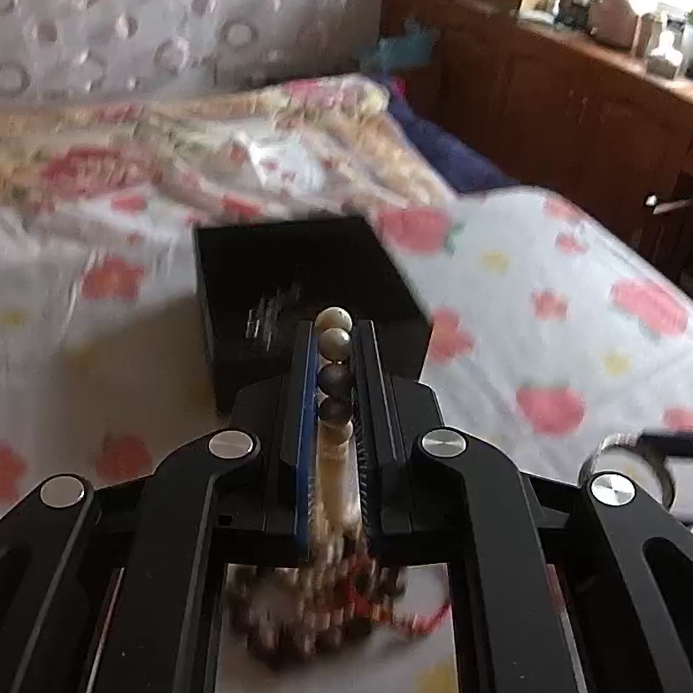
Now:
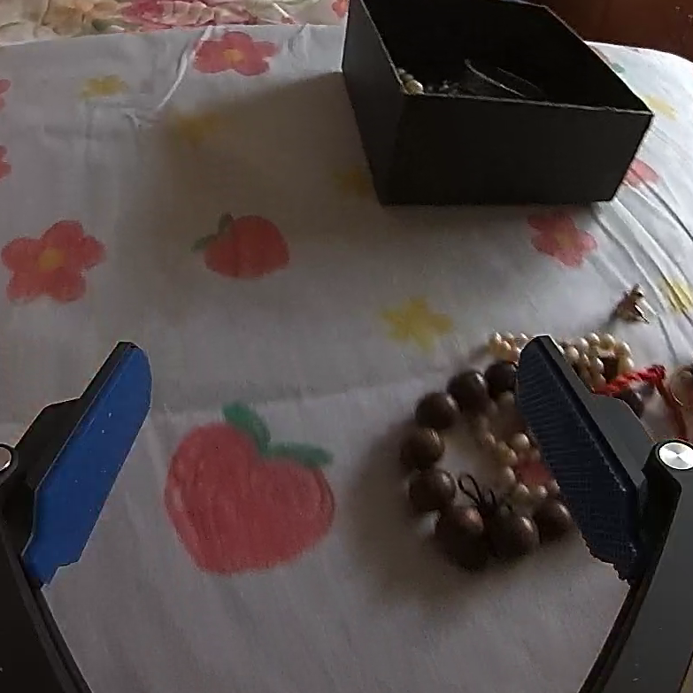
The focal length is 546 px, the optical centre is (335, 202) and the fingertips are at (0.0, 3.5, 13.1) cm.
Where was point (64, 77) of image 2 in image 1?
out of view
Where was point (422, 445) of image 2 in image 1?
[236, 596]
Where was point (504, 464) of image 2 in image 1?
[297, 601]
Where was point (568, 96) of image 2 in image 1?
[370, 307]
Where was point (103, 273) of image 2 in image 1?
[29, 481]
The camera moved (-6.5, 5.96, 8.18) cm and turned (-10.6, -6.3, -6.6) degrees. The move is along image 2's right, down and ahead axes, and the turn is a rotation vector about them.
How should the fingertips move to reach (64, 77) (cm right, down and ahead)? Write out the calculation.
Match in image 1: out of view, so can't triangulate
Depth ≈ 29.4 cm
Right of the camera ≈ -16.4 cm
Down from the camera ≈ -7.5 cm
Offset = (right, down, depth) − fingertips = (-16.4, -7.5, 29.4) − (0.0, 3.5, 13.1) = (-16.4, -11.0, 16.3) cm
Is that point where the fingertips would close? no
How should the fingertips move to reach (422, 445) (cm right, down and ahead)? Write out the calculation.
Match in image 1: (236, 596)
Lens distortion: too large to triangulate
Depth ≈ 14.8 cm
Right of the camera ≈ 2.6 cm
Down from the camera ≈ 7.2 cm
Offset = (right, down, depth) − fingertips = (2.6, 7.2, 14.8) − (0.0, 3.5, 13.1) = (2.6, 3.7, 1.7) cm
Is that point where the fingertips would close? no
